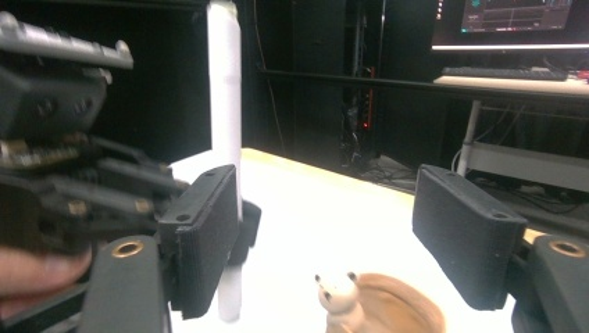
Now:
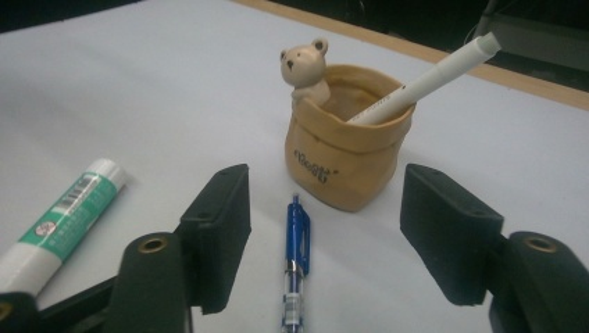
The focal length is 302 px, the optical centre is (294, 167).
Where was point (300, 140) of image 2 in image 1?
out of view
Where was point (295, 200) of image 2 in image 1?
out of view
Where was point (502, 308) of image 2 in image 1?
on the gripper
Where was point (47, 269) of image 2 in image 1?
out of view
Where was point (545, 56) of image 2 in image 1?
[529, 177]
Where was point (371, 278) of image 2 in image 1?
out of view
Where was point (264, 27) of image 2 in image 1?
[278, 188]
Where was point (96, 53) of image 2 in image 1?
hidden
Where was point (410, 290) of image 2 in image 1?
out of view
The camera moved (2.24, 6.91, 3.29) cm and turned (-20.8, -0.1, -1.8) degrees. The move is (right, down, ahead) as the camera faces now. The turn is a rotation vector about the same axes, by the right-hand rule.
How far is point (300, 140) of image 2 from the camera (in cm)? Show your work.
Same point in image 1: out of view, so can't triangulate
Depth ≈ 20.2 cm
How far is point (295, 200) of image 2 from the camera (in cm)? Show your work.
Same point in image 1: out of view, so can't triangulate
Depth ≈ 21.6 cm
